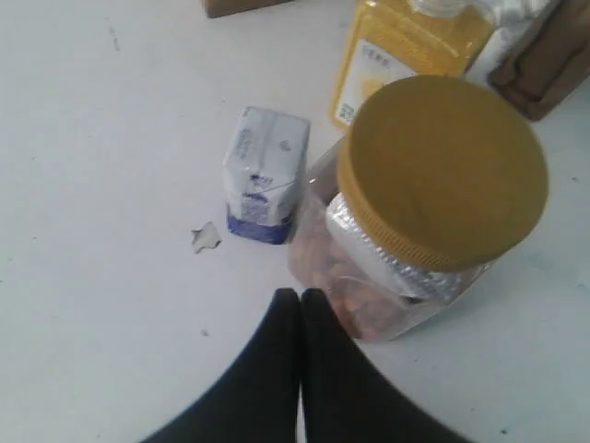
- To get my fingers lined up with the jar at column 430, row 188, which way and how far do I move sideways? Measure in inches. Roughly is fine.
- Right 2 inches
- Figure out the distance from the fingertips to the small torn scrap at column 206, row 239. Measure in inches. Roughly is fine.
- 9 inches
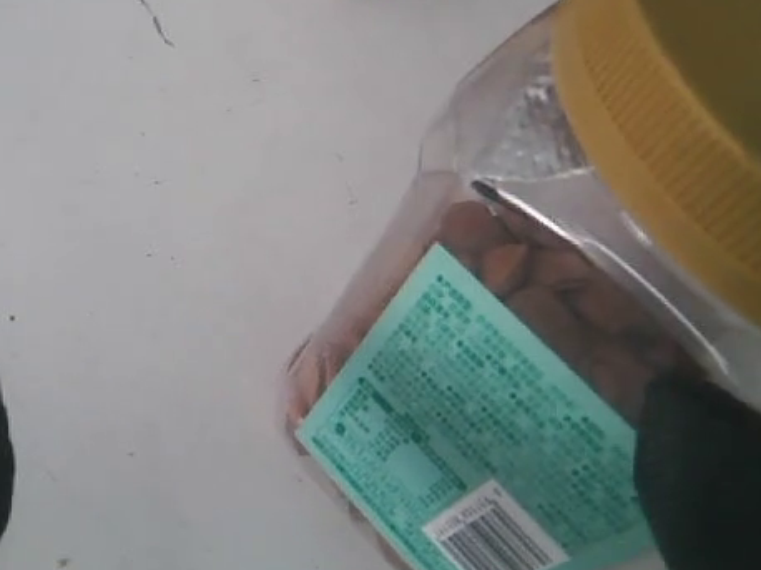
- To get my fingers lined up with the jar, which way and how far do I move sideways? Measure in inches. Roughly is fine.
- Right 2 inches
